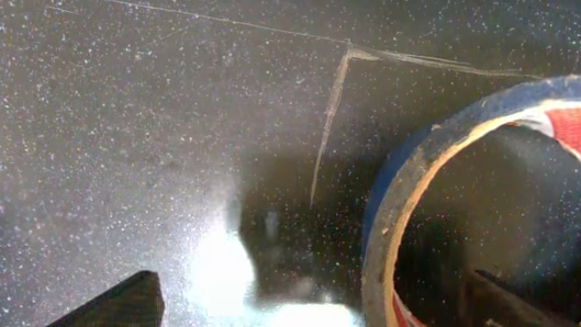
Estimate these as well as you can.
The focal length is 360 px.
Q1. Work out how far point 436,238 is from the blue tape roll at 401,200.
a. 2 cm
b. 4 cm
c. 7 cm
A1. c. 7 cm

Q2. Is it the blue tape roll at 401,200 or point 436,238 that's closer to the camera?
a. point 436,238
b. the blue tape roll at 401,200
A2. b. the blue tape roll at 401,200

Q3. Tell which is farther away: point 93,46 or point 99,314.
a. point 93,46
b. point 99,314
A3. a. point 93,46

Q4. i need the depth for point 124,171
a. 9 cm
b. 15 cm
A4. b. 15 cm

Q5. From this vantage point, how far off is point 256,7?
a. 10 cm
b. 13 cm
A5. b. 13 cm

